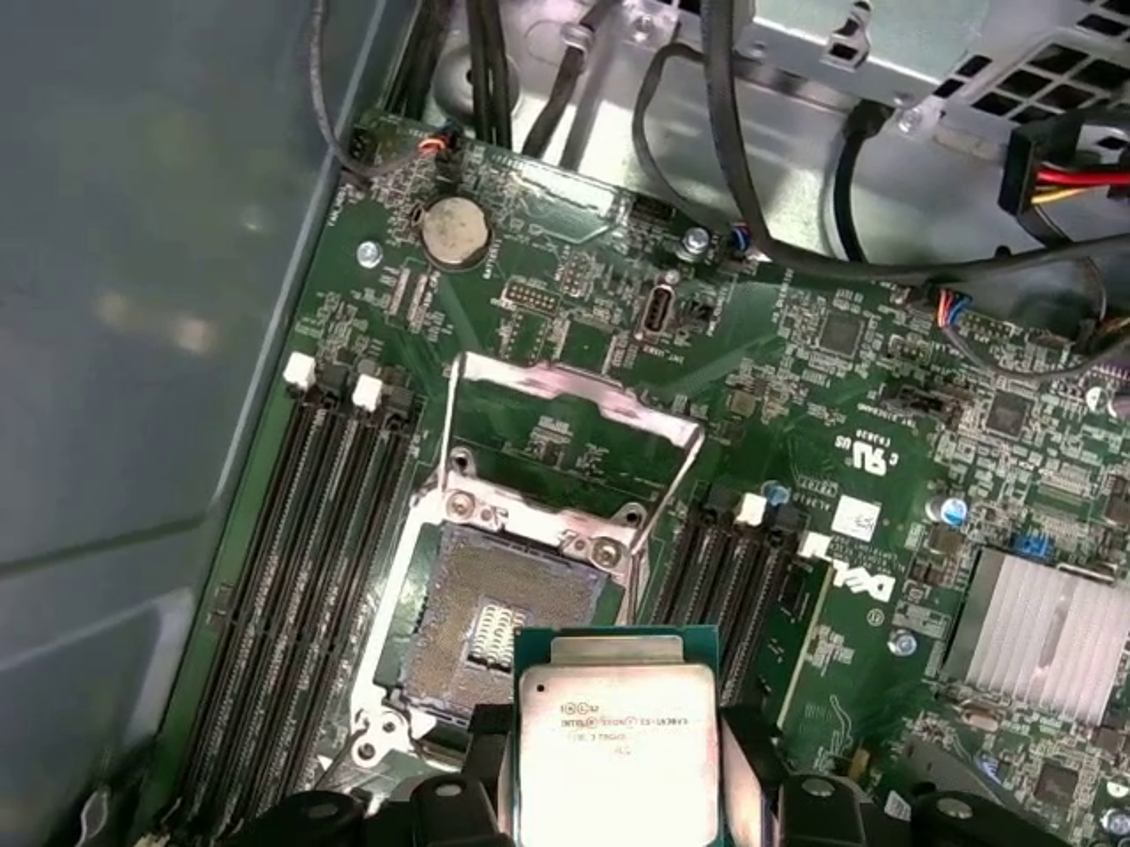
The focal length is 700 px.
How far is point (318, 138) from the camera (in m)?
0.198
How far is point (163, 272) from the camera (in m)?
0.148
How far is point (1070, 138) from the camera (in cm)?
17.7
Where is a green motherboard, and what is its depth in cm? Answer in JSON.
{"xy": [844, 424], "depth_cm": 21.7}
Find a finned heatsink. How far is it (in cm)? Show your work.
Location: (1042, 630)
Endpoints: (963, 613), (1118, 662)
Apparent span = √((1118 - 963)² + (662 - 613)²) = 163 px
Actual span ≈ 4.8 cm
Depth = focal length · actual span / apparent span = 700 · 4.8 / 163 = 20.6 cm
